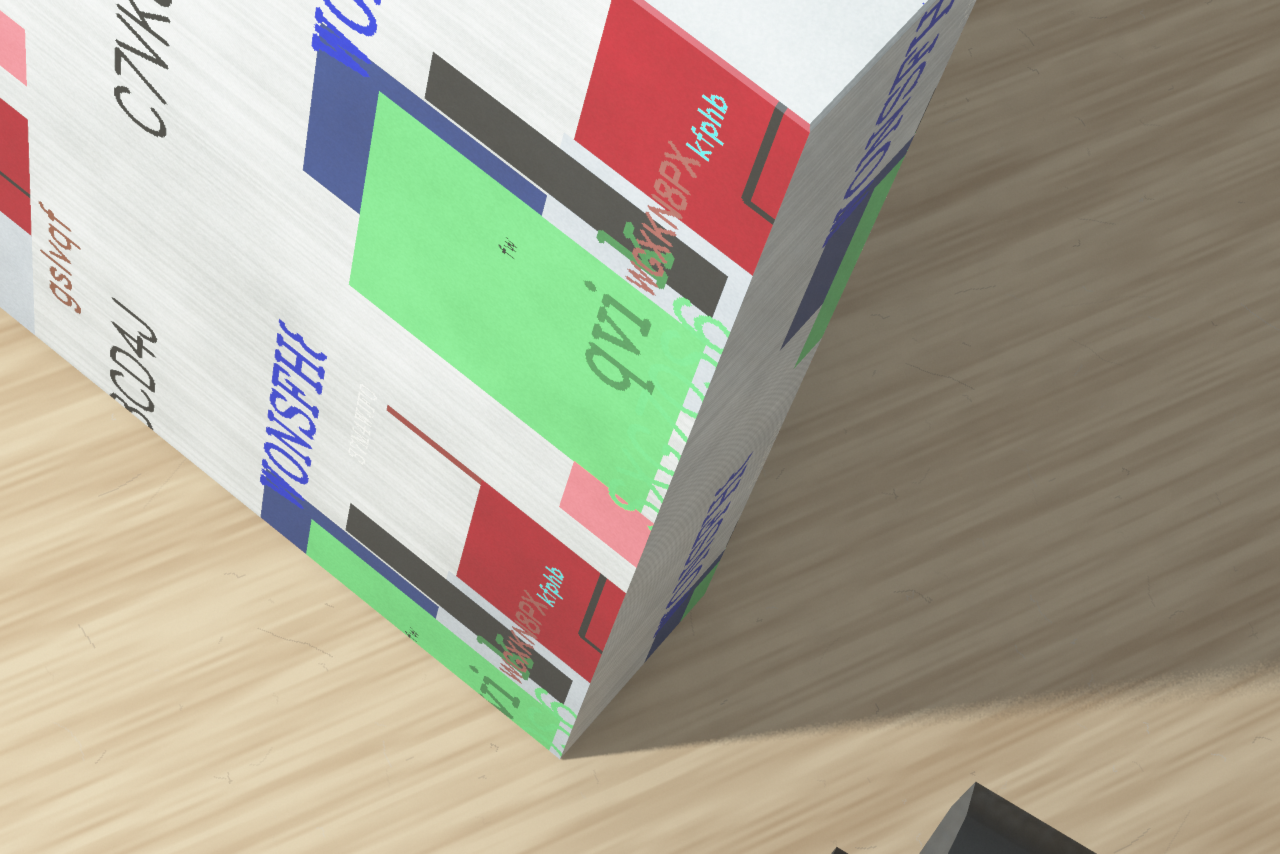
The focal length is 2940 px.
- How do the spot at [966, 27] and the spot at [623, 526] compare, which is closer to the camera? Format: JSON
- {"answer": "spot at [623, 526]"}
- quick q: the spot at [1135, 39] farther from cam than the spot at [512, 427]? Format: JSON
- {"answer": true}
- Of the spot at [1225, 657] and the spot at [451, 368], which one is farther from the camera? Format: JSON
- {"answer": "spot at [1225, 657]"}
